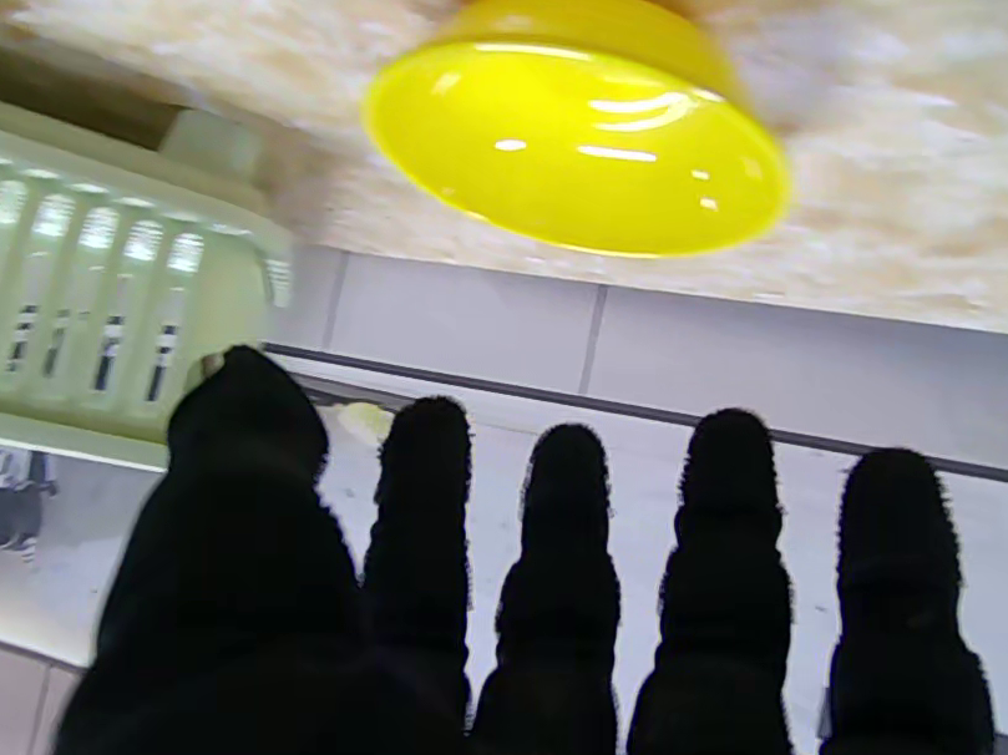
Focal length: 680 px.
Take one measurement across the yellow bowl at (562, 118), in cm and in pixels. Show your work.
Physical span ≈ 12.0 cm
Edges: (400, 58), (789, 184)
Span in pixels = √((789 − 400)² + (184 − 58)²) = 409 px
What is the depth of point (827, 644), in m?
0.48
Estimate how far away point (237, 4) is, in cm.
26.0
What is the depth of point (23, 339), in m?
0.32
